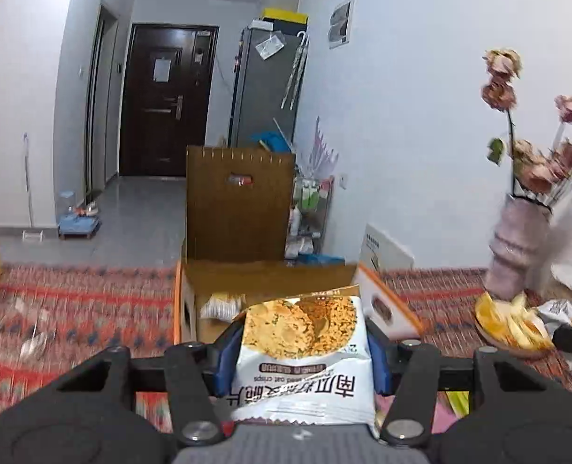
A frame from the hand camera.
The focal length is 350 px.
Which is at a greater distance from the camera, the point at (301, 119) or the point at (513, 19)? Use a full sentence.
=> Checking the point at (301, 119) against the point at (513, 19), the farther from the camera turns out to be the point at (301, 119).
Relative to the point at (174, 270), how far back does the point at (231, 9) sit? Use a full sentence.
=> Compared with the point at (174, 270), the point at (231, 9) is farther from the lens by 10.8 feet.
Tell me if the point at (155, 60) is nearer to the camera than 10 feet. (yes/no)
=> no
